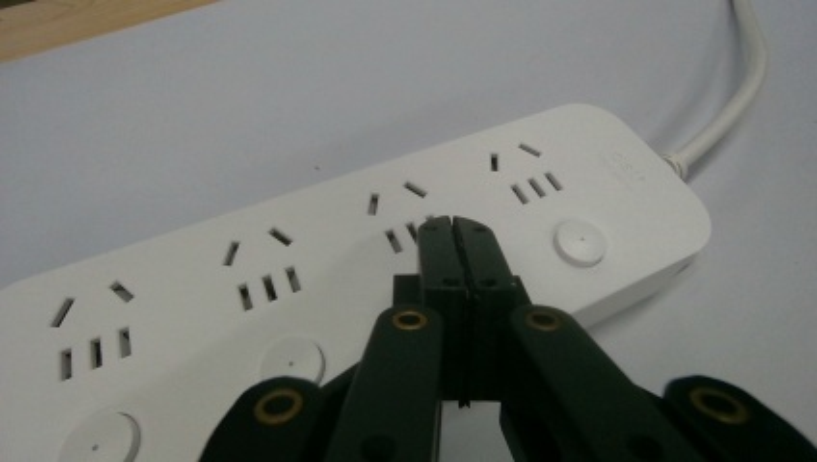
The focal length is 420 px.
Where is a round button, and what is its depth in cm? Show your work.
Pixel: (580, 245)
Edge pixels: (561, 224), (597, 261)
Apparent size = √((597 - 561)² + (261 - 224)²) = 52 px
Real size ≈ 1.4 cm
Depth = focal length × real size / apparent size = 420 × 1.4 / 52 = 11.3 cm
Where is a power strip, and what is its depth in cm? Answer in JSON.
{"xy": [236, 303], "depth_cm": 10.7}
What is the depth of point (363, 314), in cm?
10.7
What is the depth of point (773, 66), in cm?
21.6
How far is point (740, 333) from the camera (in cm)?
14.0
